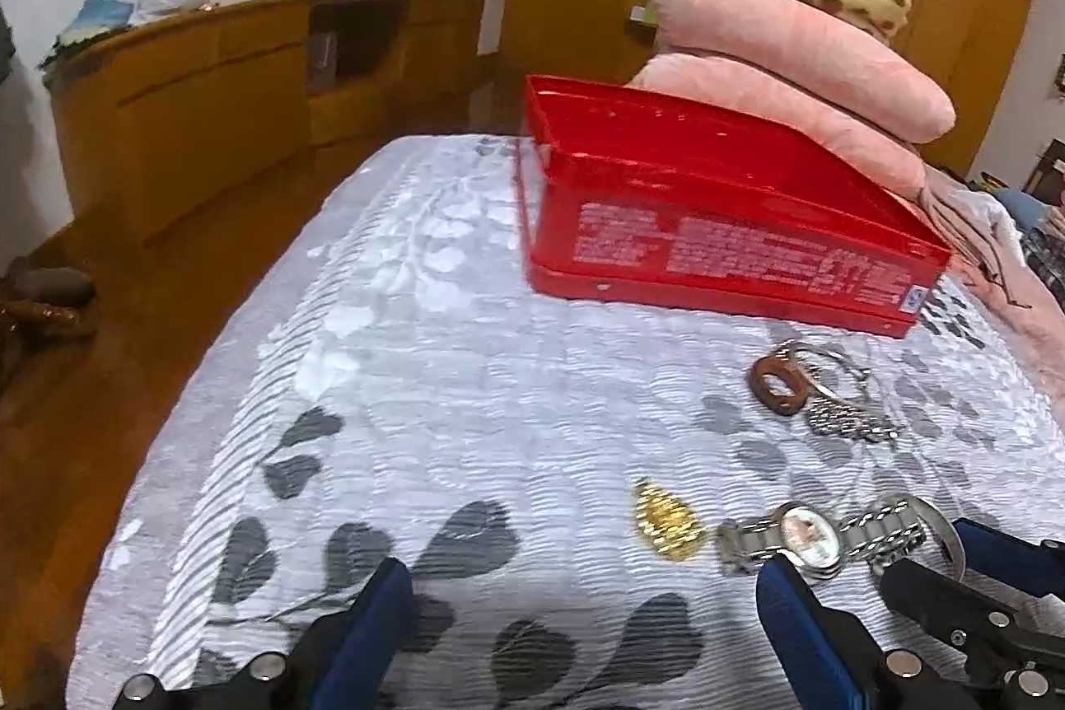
To slide the gold pendant away from the silver watch, which way do I push it, right or left, from the camera's view?
=> left
Sharing only one half of the picture, right or left, which half would mostly show the silver watch?
=> right
